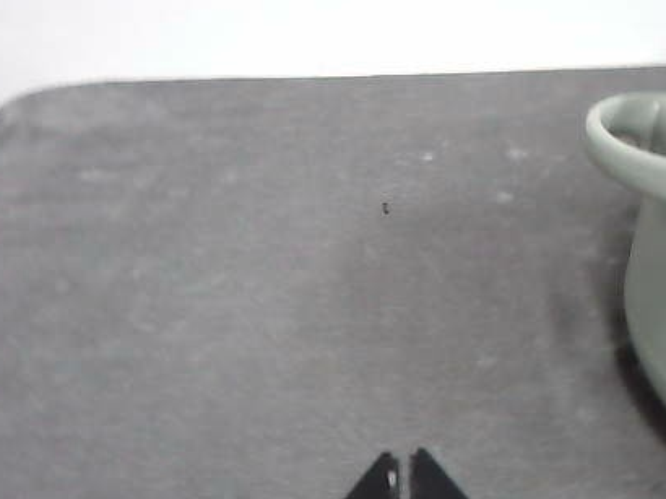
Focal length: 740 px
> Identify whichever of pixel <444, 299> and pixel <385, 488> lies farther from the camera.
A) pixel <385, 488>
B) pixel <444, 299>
B)
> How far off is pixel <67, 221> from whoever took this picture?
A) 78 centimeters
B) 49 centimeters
B)
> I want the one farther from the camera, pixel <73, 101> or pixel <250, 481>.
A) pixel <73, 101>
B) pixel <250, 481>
A)
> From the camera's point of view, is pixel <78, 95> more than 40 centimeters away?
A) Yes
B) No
A)
